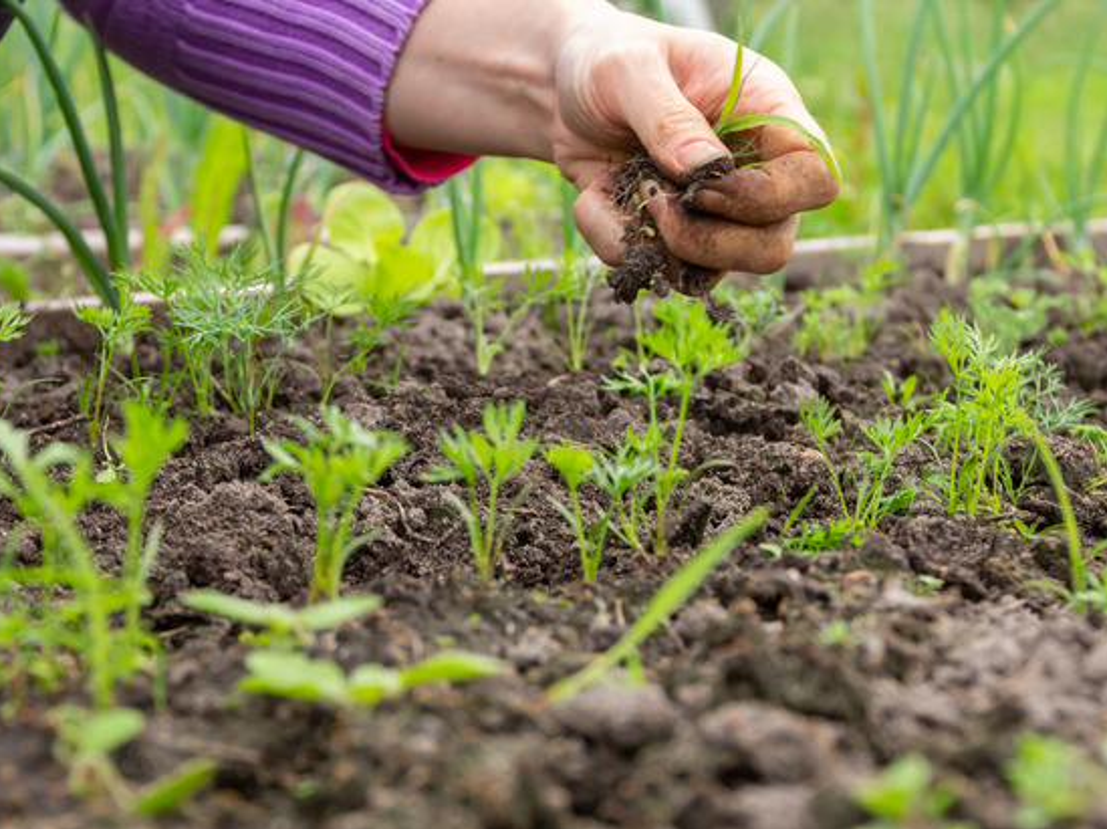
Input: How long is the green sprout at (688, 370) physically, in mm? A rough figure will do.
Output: 77
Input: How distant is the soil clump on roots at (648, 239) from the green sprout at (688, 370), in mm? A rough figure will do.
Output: 62
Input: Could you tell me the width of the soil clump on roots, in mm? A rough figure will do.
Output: 44
